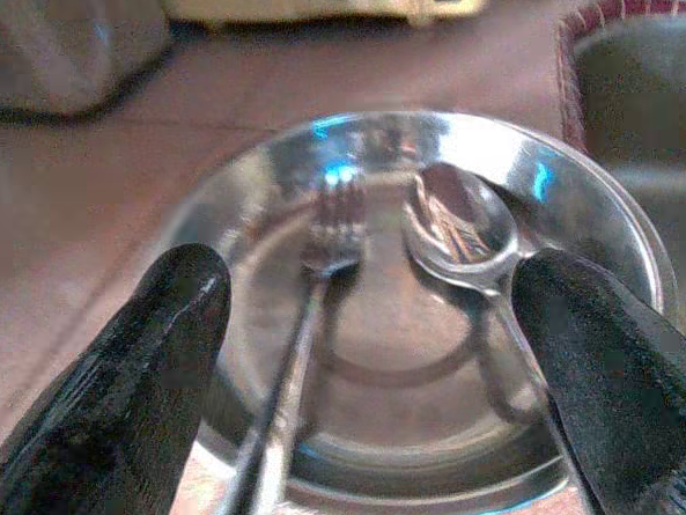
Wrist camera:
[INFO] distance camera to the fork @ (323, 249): 7.0 in
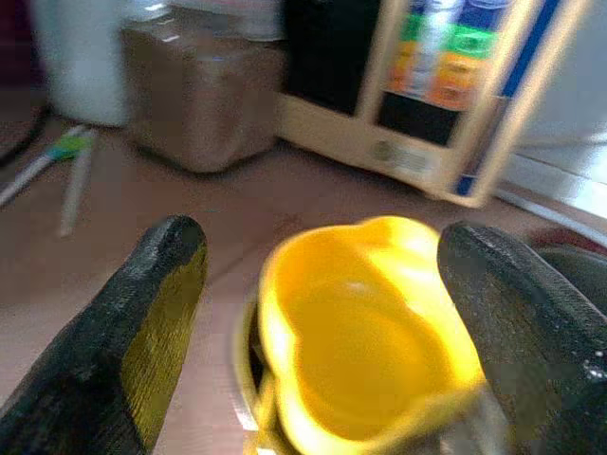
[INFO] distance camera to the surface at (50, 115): 14.2 in
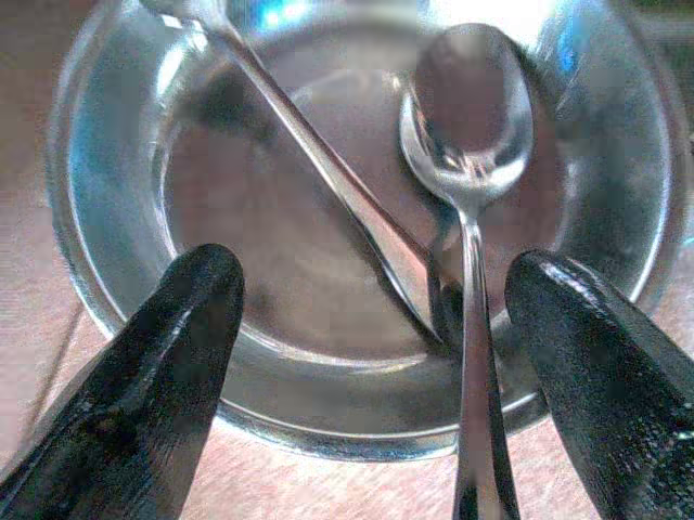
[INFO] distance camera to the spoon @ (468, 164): 5.5 in
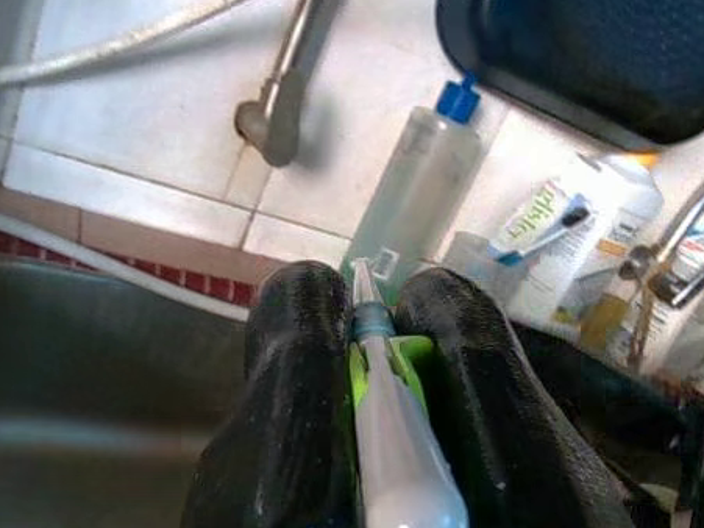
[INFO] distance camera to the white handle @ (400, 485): 2.3 in
